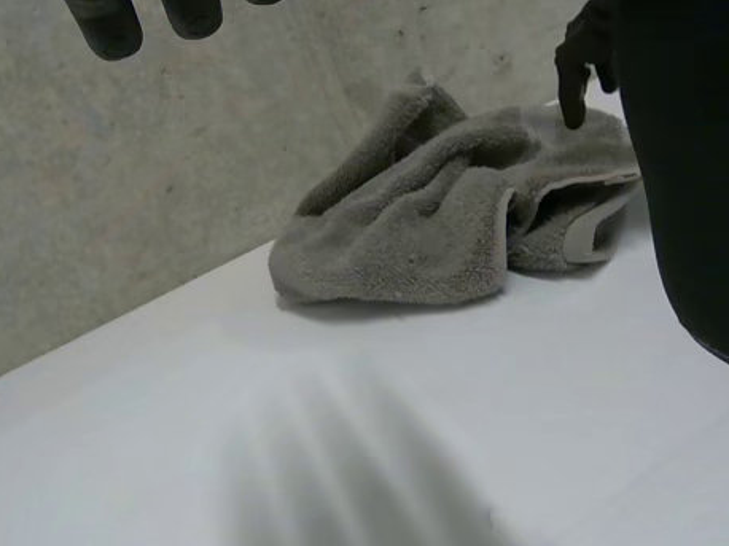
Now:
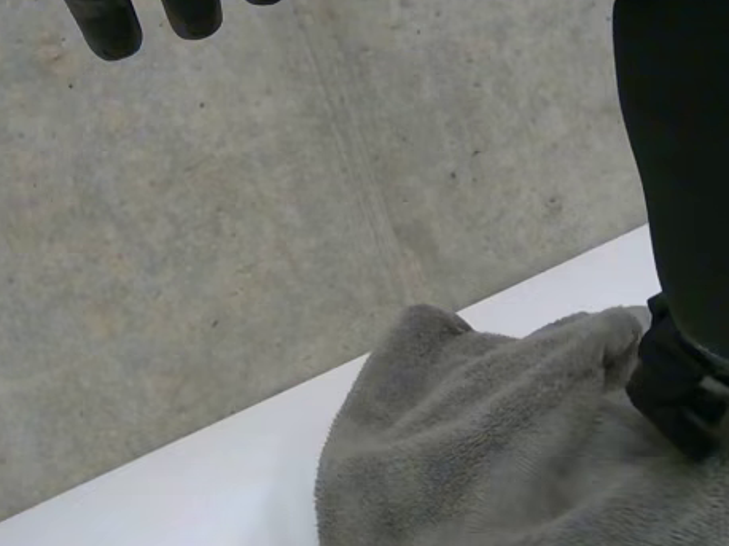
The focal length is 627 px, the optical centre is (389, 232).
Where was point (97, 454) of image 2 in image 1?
[63, 322]
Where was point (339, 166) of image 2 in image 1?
[284, 24]
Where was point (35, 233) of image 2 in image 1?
out of view
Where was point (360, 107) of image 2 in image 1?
out of view
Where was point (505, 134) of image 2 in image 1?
out of view
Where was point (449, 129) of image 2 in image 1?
out of view
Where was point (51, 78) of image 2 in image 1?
out of view
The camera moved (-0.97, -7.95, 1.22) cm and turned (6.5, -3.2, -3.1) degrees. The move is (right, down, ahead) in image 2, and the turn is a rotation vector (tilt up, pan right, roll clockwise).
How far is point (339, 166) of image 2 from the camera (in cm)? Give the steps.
Same point in image 1: (284, 24)
Lens distortion: small
Without the rotation = (284, 24) rotated by (-6.5, 3.2, 3.1) degrees = (331, 97)
Shift in y = 97 - 166 = -69 px
Pixels from centre = 97 - 232 = -135 px
Depth = (focal length * move down - pixels from centre * move ahead) / shift = (627 * (-7.95) - (-135) * 1.22) / (-69) = (-4984.65 - (-164.7)) / (-69) = -4819.95 / (-69) = 69.9 cm
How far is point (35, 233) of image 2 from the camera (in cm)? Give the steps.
Same point in image 1: out of view, so can't triangulate
Estimated depth ≈ 60.7 cm
